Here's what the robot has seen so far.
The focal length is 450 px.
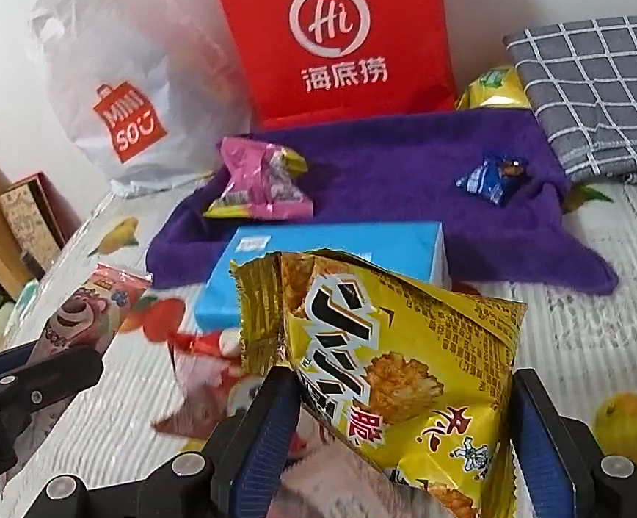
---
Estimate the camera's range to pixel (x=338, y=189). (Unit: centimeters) Estimated at 44.9 cm.
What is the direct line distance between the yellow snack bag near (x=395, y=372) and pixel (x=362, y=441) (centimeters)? approx 2.0 cm
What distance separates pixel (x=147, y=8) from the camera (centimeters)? Somewhere near 43.1 cm.
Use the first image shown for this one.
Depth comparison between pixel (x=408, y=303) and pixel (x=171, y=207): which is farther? My answer is pixel (x=171, y=207).
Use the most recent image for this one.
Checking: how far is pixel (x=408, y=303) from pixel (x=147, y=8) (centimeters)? 49.2 cm or so.
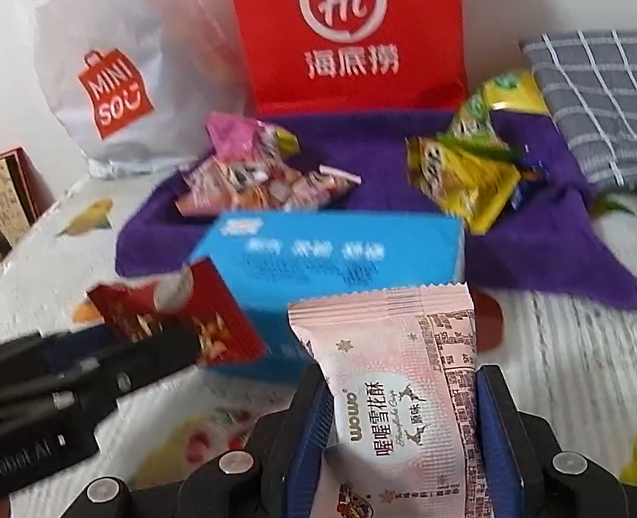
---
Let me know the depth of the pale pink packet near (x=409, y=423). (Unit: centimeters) Close to 9.7 cm.
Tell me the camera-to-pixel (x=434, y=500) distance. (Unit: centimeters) It's 8.9 cm away.
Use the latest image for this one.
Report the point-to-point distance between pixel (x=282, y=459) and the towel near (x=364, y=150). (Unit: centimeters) I'd say 39.3 cm.
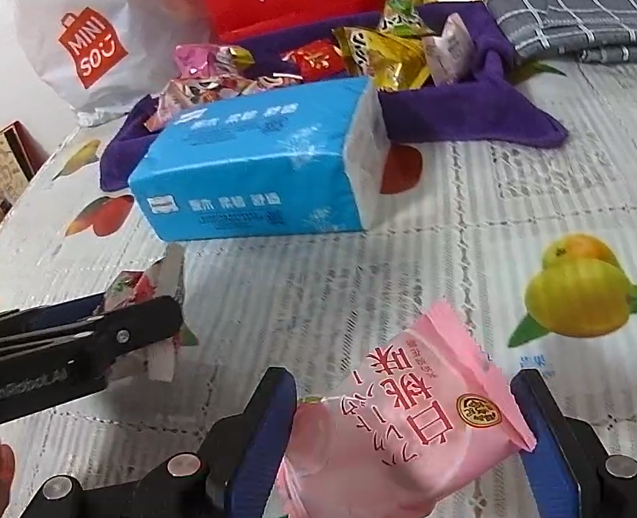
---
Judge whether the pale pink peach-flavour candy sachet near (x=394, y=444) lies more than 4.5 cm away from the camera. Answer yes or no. Yes.
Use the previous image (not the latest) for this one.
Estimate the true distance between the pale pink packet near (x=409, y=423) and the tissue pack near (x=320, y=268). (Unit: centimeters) Best guess: 13.6 cm.
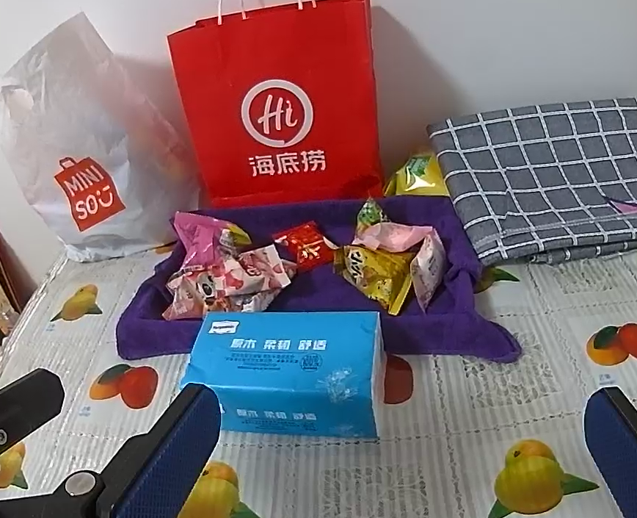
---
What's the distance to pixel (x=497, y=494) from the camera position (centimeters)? The camera is 27.2 cm from pixel (x=497, y=494).
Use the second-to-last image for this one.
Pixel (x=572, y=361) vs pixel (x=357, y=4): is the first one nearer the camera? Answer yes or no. Yes.
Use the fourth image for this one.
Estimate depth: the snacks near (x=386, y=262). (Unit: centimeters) The snacks near (x=386, y=262) sits about 43.5 cm away.
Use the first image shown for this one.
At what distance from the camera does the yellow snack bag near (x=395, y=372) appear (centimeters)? It's roughly 10.0 cm from the lens.
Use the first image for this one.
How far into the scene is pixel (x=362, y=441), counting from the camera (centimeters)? 10.3 cm from the camera.
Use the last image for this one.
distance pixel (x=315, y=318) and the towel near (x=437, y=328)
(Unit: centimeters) ~10.5 cm
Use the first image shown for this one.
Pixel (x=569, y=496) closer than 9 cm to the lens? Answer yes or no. Yes.
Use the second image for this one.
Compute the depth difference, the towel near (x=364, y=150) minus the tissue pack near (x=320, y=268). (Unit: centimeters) My estimate is 21.3 cm.
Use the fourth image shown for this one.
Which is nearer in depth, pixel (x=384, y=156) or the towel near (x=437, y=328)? The towel near (x=437, y=328) is the nearer one.
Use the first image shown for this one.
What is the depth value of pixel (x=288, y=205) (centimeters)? I'd say 42.3 cm.
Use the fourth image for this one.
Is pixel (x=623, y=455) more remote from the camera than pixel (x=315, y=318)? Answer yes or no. No.
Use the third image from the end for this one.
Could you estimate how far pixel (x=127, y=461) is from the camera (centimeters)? 22.4 cm from the camera.
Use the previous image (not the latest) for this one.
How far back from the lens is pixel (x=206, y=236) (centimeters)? Roughly 29.7 cm.
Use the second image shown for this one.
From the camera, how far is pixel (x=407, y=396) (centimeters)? Pixel (x=407, y=396) sits about 10.1 cm away.
